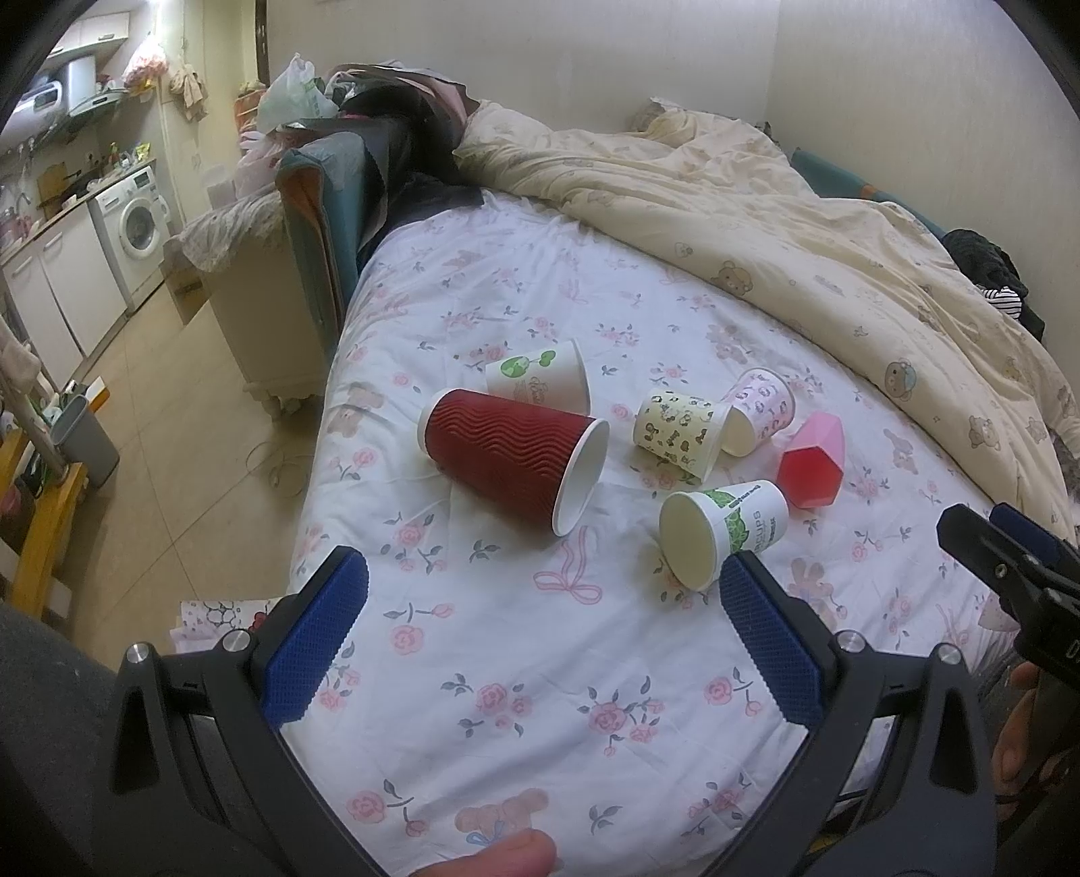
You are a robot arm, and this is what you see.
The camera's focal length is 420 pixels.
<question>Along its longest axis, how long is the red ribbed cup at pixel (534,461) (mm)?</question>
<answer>139</answer>
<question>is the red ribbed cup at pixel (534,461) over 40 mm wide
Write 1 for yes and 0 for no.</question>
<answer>1</answer>
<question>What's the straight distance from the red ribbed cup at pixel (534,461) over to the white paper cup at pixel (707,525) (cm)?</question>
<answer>11.7</answer>
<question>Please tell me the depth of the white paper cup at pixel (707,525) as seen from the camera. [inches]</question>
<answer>9.6</answer>
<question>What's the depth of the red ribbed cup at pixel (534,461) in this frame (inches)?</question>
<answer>10.1</answer>
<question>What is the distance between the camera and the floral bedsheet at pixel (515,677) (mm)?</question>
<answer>215</answer>
